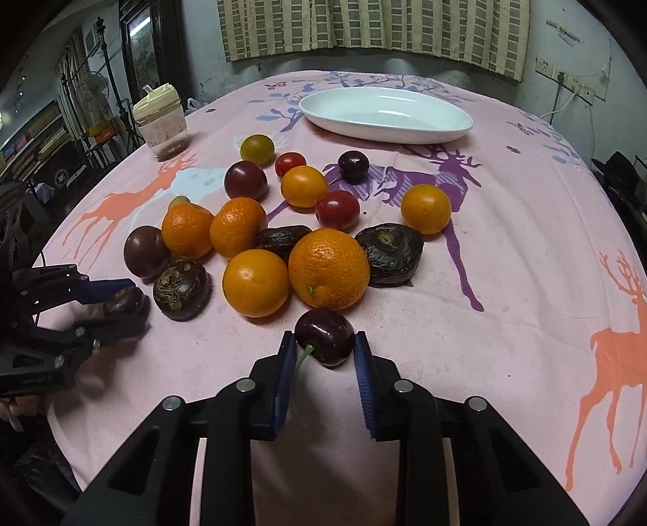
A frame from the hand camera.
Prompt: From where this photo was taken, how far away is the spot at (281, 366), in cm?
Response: 8.7 cm, roughly.

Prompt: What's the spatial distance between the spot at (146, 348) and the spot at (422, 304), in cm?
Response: Approximately 18.1 cm.

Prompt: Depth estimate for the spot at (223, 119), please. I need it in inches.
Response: The depth is 15.7 in.

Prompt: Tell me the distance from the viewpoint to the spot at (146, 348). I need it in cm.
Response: 12.9 cm, roughly.

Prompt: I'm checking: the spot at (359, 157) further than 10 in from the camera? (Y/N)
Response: N

